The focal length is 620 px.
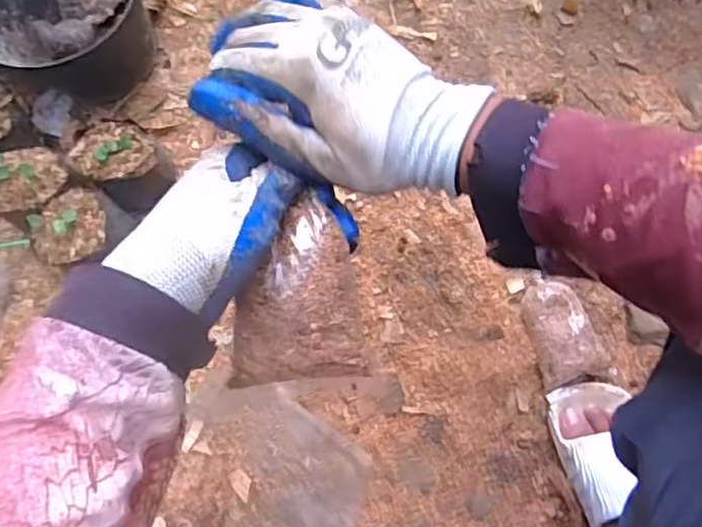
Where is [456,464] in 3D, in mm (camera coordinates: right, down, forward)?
(122, 221, 686)

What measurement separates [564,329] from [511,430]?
5.16 inches

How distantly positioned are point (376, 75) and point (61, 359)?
0.193 meters

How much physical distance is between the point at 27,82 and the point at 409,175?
771mm

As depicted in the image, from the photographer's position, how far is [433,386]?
2.321 feet

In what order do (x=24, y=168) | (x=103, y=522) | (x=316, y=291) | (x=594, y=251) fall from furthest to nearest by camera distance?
(x=24, y=168) → (x=316, y=291) → (x=594, y=251) → (x=103, y=522)

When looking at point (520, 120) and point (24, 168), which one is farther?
point (24, 168)

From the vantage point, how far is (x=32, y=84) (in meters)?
0.914

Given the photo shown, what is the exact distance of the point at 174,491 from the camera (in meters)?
0.706

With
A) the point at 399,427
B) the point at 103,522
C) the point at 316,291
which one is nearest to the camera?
the point at 103,522

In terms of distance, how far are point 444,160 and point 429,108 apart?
0.031 metres

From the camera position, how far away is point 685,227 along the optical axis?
25.8 centimetres

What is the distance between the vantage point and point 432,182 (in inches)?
13.23

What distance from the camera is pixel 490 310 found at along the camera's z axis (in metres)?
0.741

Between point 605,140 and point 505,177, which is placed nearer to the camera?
point 605,140

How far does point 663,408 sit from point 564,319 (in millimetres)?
363

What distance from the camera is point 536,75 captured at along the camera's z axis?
2.793 feet

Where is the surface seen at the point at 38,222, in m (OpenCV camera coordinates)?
(-0.337, -0.047, 0.739)

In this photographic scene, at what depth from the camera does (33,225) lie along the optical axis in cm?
73.9

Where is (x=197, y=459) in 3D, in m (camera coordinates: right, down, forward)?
(-0.160, 0.211, 0.714)

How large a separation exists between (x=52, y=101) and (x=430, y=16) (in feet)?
1.764

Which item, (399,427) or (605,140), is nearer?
(605,140)

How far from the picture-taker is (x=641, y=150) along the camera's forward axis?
275 mm
